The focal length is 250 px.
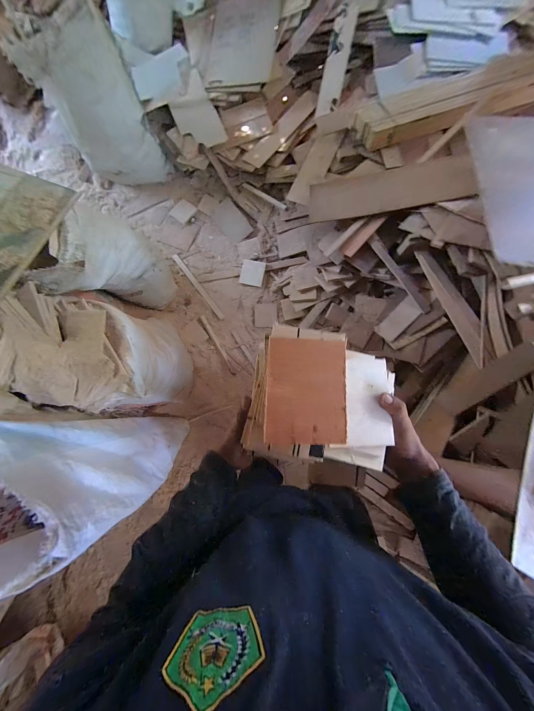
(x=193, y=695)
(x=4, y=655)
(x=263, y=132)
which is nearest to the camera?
(x=193, y=695)

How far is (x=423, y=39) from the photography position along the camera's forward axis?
1181mm

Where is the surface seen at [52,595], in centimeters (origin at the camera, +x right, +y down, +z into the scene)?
(-85.9, 96.1, 100.9)

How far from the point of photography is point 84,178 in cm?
149.2

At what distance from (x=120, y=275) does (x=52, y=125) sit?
1256mm

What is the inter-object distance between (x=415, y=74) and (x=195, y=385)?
1868mm

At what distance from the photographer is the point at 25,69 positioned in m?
0.98

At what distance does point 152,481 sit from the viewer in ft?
3.05

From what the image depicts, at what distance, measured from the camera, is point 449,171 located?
0.99 meters

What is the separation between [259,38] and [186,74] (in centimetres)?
44.3

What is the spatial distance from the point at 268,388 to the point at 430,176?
1.25 metres

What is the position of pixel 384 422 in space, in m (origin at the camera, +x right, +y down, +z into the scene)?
(0.160, 0.092, 0.343)

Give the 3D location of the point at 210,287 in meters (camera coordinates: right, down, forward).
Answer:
(-0.314, -0.380, 1.407)

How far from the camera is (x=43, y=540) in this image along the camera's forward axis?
1.644 feet

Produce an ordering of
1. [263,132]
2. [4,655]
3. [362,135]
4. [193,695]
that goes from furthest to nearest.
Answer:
[263,132]
[362,135]
[4,655]
[193,695]

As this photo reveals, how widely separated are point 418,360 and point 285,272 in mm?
764

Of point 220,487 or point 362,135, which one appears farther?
point 362,135

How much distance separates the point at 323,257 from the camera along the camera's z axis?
1219mm

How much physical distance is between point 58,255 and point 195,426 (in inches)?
33.39

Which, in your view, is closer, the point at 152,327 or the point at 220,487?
the point at 220,487

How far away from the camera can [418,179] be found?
1.05m

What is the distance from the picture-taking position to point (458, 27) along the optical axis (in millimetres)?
1220

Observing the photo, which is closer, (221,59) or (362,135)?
(362,135)
